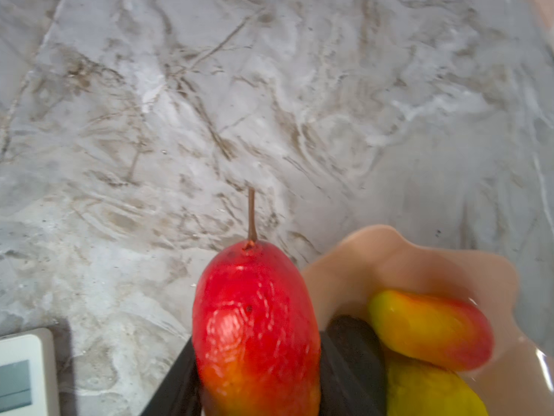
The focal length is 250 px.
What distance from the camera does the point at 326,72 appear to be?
0.234 metres

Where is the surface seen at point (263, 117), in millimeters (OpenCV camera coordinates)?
(-13, -75, 219)

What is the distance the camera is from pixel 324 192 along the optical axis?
225 mm

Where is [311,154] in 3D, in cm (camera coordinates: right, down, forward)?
(3.0, -4.5, 22.5)

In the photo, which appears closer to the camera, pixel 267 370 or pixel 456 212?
pixel 267 370

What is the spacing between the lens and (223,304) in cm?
7.4

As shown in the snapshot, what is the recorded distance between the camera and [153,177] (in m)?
0.196

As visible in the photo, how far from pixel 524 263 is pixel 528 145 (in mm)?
111

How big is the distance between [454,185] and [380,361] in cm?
17.1

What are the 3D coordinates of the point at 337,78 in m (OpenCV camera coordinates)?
(0.055, -0.113, 0.236)

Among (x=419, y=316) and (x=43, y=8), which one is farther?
(x=43, y=8)

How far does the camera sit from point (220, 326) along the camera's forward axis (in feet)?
0.239

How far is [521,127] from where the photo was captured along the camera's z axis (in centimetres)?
27.3

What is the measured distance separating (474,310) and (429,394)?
0.058m

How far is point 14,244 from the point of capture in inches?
6.75

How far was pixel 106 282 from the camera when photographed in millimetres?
184

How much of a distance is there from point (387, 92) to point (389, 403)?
235 mm

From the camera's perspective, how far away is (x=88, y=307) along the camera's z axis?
0.589ft

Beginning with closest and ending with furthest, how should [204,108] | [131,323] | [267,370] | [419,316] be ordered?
[267,370]
[419,316]
[131,323]
[204,108]

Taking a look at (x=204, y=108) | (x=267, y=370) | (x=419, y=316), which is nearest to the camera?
(x=267, y=370)

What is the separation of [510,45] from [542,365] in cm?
28.4

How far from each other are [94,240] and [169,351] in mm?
98
